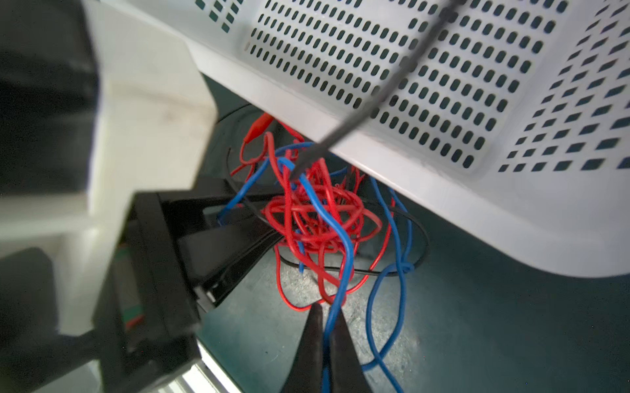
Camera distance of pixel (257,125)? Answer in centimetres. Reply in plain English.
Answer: Measured from the camera, pixel (257,125) is 22.5 centimetres away.
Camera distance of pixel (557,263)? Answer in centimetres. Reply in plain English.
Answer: Measured from the camera, pixel (557,263) is 7.9 centimetres away.
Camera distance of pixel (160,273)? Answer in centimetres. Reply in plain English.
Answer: Measured from the camera, pixel (160,273) is 8.5 centimetres away.
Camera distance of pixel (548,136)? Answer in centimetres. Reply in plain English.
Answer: Measured from the camera, pixel (548,136) is 13.1 centimetres away.
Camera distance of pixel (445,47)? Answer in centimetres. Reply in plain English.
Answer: Measured from the camera, pixel (445,47) is 18.8 centimetres away.
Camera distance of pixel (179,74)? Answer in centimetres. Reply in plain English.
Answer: Measured from the camera, pixel (179,74) is 5.1 centimetres away.
